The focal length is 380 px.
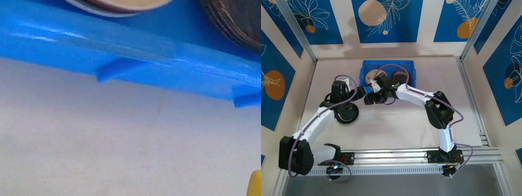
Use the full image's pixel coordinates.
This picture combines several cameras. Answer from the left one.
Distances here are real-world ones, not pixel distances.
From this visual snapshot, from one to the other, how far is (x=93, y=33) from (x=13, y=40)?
2.23 inches

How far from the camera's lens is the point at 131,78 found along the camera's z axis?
293 mm

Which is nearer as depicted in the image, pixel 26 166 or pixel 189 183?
pixel 26 166

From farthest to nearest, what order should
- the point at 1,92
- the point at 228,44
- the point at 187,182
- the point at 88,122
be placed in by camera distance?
the point at 228,44, the point at 187,182, the point at 88,122, the point at 1,92

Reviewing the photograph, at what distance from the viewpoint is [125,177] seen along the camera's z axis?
11.35 inches

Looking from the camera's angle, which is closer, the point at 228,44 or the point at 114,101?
the point at 114,101

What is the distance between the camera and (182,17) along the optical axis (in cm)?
34.6

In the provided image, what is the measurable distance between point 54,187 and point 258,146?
221 millimetres

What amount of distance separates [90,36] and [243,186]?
0.251m

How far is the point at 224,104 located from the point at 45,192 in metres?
0.196

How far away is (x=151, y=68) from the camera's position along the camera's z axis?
253 millimetres

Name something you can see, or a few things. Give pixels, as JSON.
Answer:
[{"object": "blue bin", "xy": [79, 46]}]

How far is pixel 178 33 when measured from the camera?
1.115 ft

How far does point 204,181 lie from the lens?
0.336 meters

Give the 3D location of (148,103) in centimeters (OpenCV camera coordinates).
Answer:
(1.4, 0.4, 31.3)

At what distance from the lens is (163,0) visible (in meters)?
0.281

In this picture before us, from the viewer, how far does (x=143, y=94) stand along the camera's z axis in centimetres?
31.2

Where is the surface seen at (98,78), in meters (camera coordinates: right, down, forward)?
(-0.023, -0.015, 0.272)
